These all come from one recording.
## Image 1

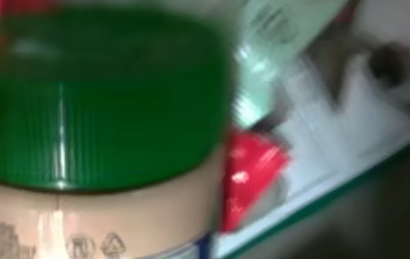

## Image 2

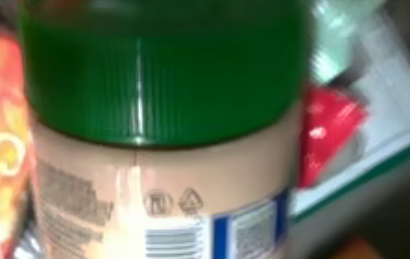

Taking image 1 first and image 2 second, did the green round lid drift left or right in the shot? right
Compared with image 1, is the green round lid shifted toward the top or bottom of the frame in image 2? top
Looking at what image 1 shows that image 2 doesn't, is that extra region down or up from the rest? up
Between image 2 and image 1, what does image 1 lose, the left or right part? left
